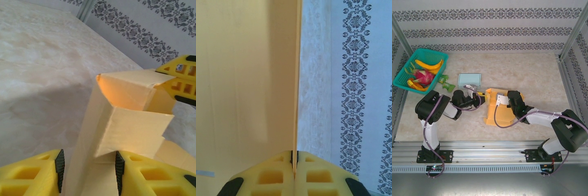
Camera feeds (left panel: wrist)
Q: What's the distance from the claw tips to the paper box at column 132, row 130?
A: 2.9cm
